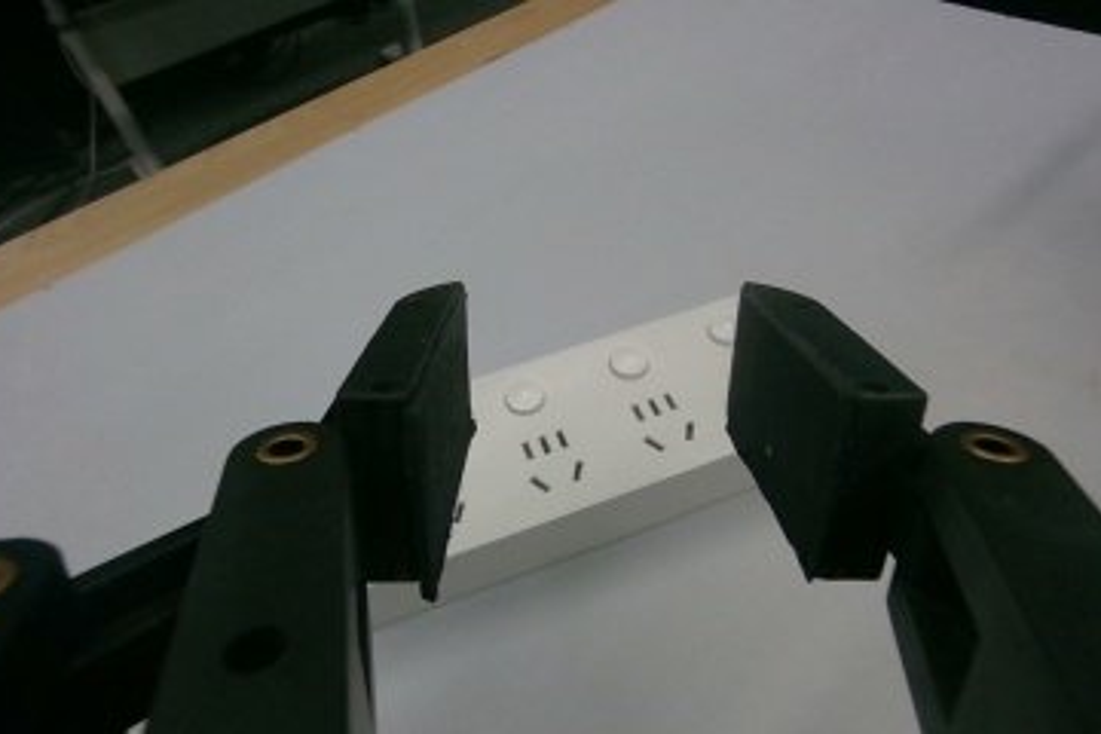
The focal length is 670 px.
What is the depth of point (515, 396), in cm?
25.1
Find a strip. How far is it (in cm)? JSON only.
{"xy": [597, 444], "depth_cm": 23.5}
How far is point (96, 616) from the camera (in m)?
0.068
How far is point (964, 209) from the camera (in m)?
0.348
